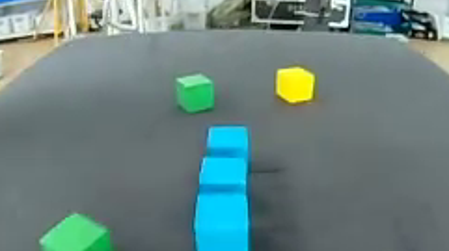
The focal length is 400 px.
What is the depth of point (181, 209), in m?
0.27
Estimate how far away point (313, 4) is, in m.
2.61
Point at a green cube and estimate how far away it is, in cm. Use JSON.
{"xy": [77, 248], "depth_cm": 18.8}
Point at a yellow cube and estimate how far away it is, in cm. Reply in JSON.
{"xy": [293, 80], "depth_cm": 42.9}
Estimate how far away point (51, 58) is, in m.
0.58
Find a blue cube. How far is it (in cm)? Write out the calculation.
Location: (222, 211)
Edges: (194, 228), (248, 228)
Apparent size = 248 − 194 = 54 px
Real size ≈ 3.0 cm
Depth = focal length × real size / apparent size = 400 × 3.0 / 54 = 22.2 cm
